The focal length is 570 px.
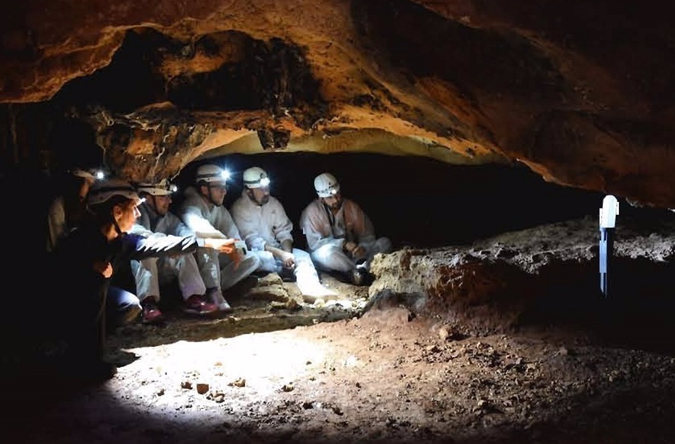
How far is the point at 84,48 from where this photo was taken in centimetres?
361

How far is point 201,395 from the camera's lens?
4156 millimetres

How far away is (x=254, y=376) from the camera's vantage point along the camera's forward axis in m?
4.60

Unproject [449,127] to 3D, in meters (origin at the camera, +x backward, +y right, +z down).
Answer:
(-5.40, 1.05, -0.89)

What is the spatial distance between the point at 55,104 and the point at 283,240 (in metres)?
4.69

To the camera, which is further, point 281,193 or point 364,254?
point 281,193

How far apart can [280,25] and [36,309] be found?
310 cm

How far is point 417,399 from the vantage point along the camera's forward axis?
3.96m

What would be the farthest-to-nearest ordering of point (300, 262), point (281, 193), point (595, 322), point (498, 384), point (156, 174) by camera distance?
point (281, 193) > point (300, 262) > point (156, 174) > point (595, 322) > point (498, 384)

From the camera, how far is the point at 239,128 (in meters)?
6.46

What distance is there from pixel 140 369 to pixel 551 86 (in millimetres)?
3829

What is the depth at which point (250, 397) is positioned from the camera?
13.5 feet

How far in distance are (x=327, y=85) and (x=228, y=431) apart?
3543 mm

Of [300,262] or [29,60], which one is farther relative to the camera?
[300,262]

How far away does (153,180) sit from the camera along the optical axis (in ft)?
25.7

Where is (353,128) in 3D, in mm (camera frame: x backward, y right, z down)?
(-7462, 205, -1225)

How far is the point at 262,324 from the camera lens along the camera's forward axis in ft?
22.5

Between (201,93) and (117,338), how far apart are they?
2.77 meters

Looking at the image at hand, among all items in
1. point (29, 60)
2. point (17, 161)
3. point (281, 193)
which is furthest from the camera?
point (281, 193)

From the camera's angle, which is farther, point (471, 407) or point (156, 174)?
point (156, 174)

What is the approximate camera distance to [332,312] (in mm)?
7578

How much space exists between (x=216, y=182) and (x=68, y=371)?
5.02m

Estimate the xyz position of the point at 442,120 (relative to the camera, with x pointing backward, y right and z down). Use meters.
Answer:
(-5.33, 0.97, -0.95)
